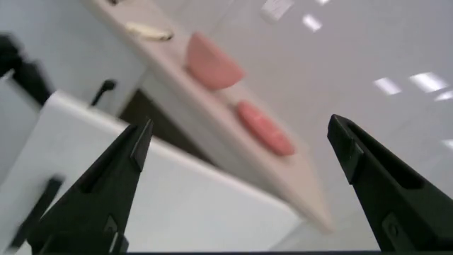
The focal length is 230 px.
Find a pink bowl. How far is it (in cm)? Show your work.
Pixel: (214, 69)
Edges: (188, 47), (231, 84)
Span in pixels = √((231 - 188)² + (84 - 47)²) = 57 px
True span ≈ 12.0 cm
Distance from the camera = focal length × true span / span in pixels = 230 × 12.0 / 57 = 48.4 cm
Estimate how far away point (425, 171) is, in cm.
81.8
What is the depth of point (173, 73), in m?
0.409
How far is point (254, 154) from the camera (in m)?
0.385
